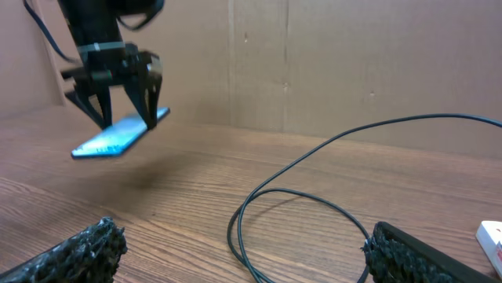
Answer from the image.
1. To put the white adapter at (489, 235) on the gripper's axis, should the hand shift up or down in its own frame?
Down.
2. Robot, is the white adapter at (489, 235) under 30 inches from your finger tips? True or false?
True.
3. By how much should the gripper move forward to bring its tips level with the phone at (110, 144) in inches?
~8.8 inches.
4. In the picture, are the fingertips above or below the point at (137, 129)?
Below.
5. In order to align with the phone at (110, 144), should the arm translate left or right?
Left.
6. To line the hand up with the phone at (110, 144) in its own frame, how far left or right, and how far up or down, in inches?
7.1 inches left / 2.7 inches down.
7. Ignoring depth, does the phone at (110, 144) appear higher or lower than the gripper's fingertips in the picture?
Higher.
